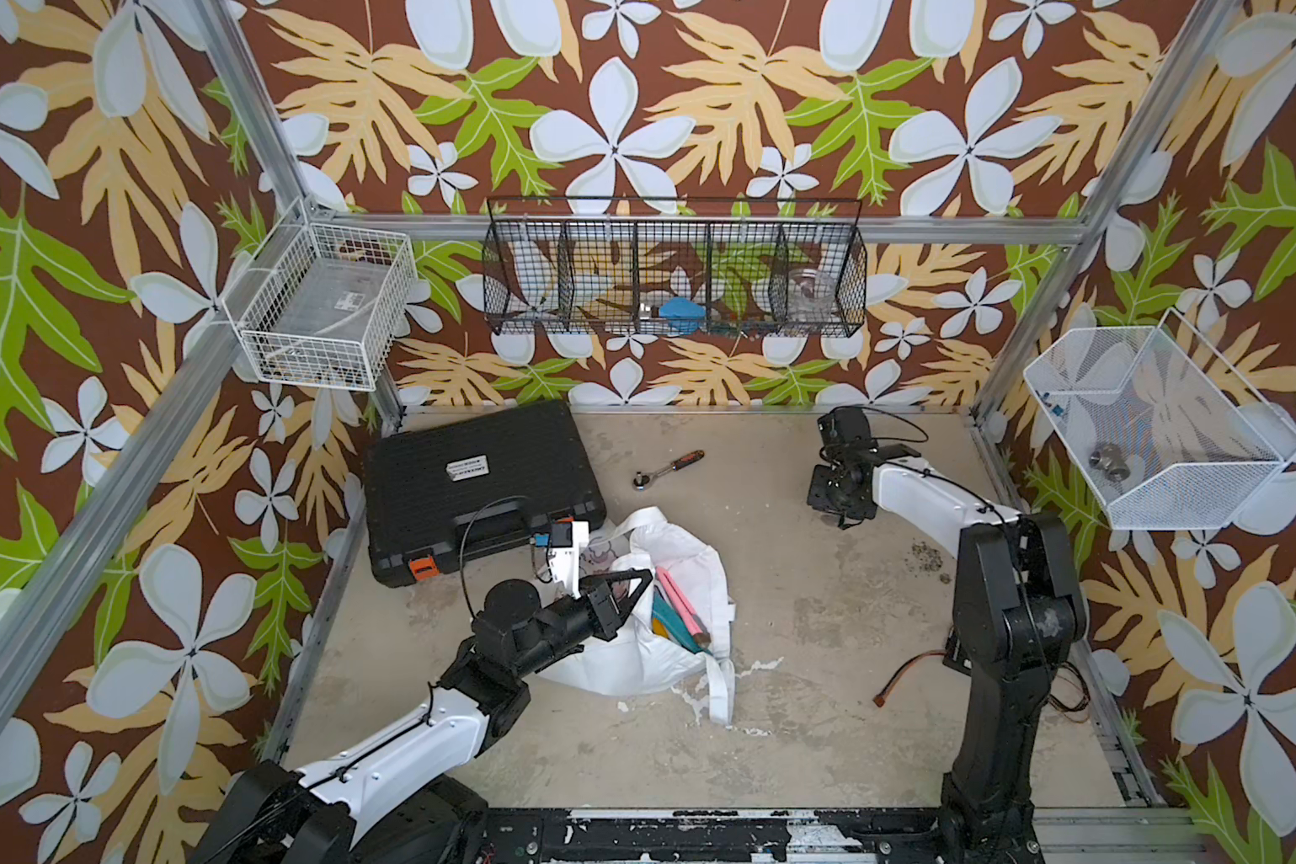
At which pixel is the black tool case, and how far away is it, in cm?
(439, 495), 99.6 cm
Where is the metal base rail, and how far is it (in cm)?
(569, 846), 76.7 cm
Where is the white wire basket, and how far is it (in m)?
(324, 303), 0.865 m
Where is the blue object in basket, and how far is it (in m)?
(685, 315), 0.961 m
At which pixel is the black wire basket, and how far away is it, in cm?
(573, 280), 100.7 cm
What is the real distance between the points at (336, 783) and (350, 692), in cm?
47.7
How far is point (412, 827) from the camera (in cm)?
58.8
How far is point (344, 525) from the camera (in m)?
1.107
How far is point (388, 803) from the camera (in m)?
0.500
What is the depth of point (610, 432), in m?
1.205
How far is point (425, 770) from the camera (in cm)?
53.9
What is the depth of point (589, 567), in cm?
98.5
